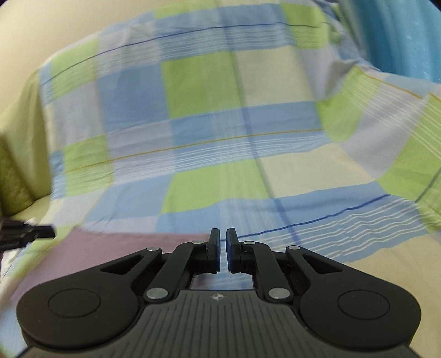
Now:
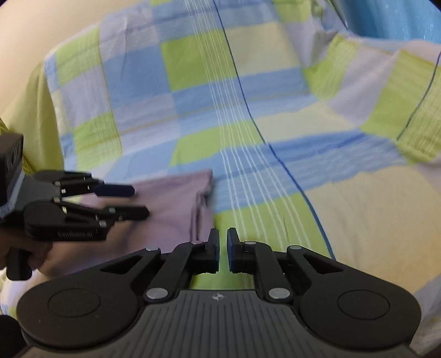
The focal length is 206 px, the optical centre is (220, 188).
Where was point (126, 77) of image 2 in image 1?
[122, 98]
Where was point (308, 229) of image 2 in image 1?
hidden
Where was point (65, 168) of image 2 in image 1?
[54, 188]
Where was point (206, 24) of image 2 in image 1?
[213, 44]
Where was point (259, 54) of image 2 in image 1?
[269, 83]
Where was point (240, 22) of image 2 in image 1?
[251, 44]
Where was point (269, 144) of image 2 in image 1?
[275, 199]
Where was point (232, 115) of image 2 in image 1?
[234, 151]
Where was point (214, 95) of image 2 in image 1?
[216, 127]
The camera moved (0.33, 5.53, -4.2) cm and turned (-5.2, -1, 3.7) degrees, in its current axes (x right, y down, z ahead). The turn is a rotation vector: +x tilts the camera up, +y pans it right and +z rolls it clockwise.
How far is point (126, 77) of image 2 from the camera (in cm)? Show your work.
Same point in image 1: (122, 98)
Lens distortion: too large to triangulate
Estimated depth ≈ 45.7 cm
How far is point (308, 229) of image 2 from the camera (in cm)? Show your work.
Same point in image 1: hidden, so can't triangulate
Estimated depth ≈ 17.4 cm
